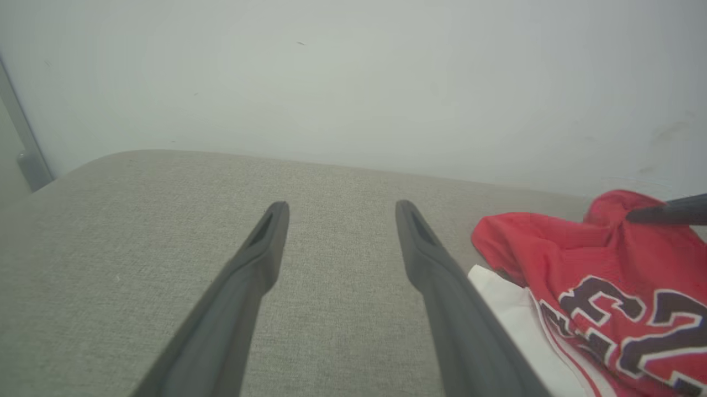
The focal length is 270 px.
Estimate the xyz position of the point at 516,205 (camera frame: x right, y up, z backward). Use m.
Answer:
(0.245, -0.023, -0.395)

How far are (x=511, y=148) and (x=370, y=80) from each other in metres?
0.35

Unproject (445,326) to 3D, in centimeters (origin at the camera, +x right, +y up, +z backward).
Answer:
(2.3, -3.3, -6.4)

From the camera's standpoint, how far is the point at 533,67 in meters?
0.52

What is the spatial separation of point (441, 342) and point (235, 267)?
5.6cm

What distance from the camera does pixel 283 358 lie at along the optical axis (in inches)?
7.04

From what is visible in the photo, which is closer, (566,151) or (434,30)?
(434,30)

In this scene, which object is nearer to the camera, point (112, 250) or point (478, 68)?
point (112, 250)

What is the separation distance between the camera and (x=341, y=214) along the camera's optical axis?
0.32m

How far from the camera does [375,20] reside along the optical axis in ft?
1.56

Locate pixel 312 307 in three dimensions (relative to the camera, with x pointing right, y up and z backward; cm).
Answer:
(-2.9, -9.2, -21.1)

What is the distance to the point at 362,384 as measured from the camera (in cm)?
17.2

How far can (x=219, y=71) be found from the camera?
521mm

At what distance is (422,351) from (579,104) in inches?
25.06

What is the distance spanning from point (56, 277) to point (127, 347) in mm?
103

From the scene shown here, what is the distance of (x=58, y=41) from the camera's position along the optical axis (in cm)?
48.8

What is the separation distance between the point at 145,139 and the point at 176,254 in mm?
497

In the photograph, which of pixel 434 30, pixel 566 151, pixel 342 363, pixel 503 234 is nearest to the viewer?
pixel 342 363

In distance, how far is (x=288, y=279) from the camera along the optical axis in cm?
22.9

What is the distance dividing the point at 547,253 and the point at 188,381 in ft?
0.89

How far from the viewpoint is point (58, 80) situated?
1.726 feet

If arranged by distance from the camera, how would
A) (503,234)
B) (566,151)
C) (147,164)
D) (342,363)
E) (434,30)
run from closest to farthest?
(342,363), (503,234), (147,164), (434,30), (566,151)

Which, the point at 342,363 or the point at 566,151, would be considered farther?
the point at 566,151
